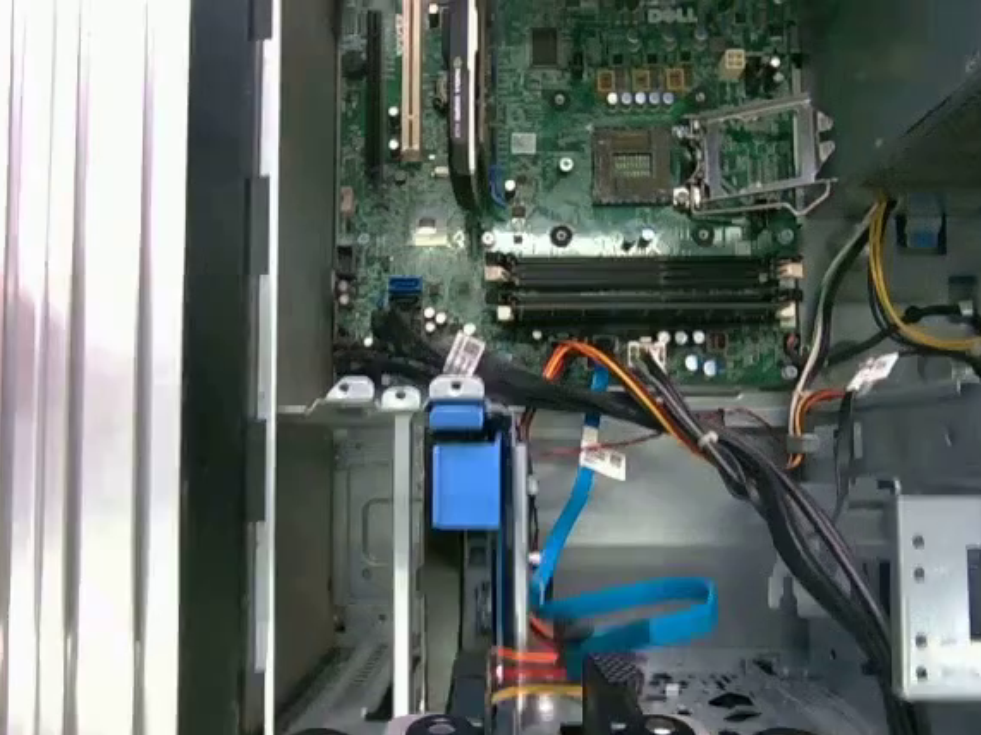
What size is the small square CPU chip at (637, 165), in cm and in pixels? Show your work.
Actual span ≈ 4.2 cm
Edge pixels: (593, 165), (672, 165)
Span in the image = 672 − 593 = 79 px
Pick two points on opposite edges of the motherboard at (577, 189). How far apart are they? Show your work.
Actual span ≈ 24.3 cm
Edge pixels: (339, 184), (806, 195)
Span in the image = √((806 − 339)² + (195 − 184)²) = 467 px
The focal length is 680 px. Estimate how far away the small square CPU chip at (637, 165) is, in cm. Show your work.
Distance = focal length × actual span / span in the image = 680 × 4.2 / 79 = 36.2 cm
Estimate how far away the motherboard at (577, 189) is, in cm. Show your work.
Distance = focal length × actual span / span in the image = 680 × 24.3 / 467 = 35.4 cm
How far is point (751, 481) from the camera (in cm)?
29.4
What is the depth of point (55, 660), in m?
0.378
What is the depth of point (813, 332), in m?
0.352
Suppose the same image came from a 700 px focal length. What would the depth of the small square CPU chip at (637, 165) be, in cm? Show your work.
Distance = focal length × actual span / span in the image = 700 × 4.2 / 79 = 37.2 cm
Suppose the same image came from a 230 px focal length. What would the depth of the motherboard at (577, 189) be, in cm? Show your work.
Distance = focal length × actual span / span in the image = 230 × 24.3 / 467 = 12.0 cm
